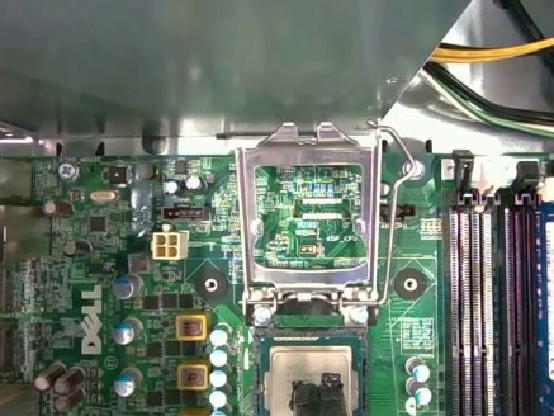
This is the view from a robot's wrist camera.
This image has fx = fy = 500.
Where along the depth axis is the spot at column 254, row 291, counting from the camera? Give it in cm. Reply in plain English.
Somewhere near 18.7 centimetres.
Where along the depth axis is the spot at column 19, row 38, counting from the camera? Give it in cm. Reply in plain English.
Somewhere near 9.6 centimetres.
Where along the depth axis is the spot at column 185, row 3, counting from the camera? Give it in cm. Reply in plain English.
Somewhere near 8.1 centimetres.
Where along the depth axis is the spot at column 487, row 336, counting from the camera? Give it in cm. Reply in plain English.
Somewhere near 18.2 centimetres.
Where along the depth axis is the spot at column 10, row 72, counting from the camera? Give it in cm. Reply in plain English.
Somewhere near 11.9 centimetres.
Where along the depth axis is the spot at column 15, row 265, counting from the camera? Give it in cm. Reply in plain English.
Somewhere near 19.6 centimetres.
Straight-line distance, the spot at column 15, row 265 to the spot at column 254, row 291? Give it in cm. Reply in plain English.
roughly 9.4 centimetres
